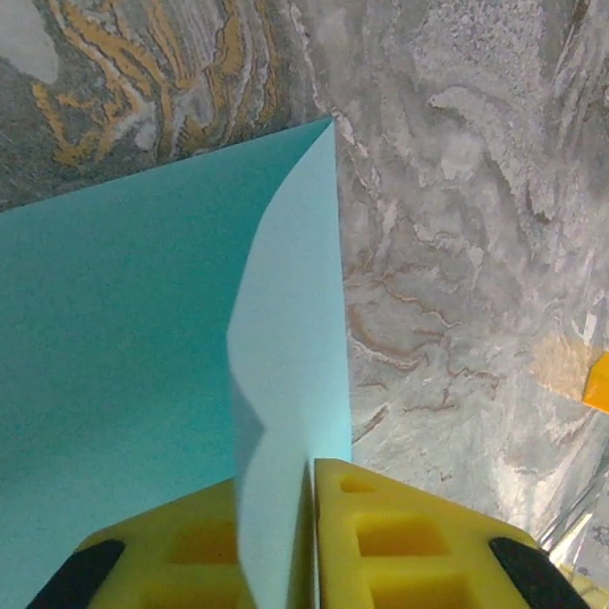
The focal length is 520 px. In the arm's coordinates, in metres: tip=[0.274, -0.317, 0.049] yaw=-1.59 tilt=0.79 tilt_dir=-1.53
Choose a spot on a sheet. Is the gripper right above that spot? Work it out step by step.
Sheet: pixel (66, 371)
Going straight down, the gripper lands at: (201, 413)
Gap right in the picture ≈ -0.025 m
Gap up in the picture ≈ 0.022 m
Picture right, in the arm's axes = (cos(yaw), sin(yaw)) = (cos(-1.59), sin(-1.59)) = (-0.019, -1.000)
Picture up, in the arm's axes = (-sin(yaw), cos(yaw)) = (1.000, -0.019)
Move = gap right × picture right + gap up × picture up = -0.025 × (-0.019, -1.000) + 0.022 × (1.000, -0.019) = (0.022, 0.025) m
Goal = tip + move = (0.274, -0.317) + (0.022, 0.025) = (0.296, -0.292) m
Length of the move = √(0.022² + 0.025²) = 0.033 m
Lined up (within 0.02 m)? 0.033 ≥ 0.02, so no
